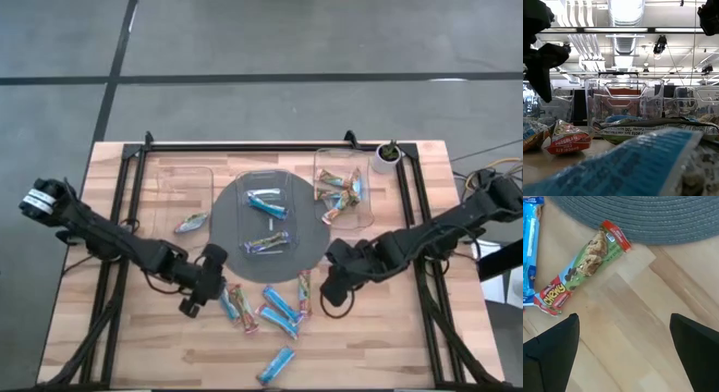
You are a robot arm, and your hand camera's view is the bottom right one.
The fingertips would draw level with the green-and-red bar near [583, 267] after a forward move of 9.0 centimeters.
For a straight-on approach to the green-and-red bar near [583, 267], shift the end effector 4.1 centimeters left and 1.6 centimeters up.
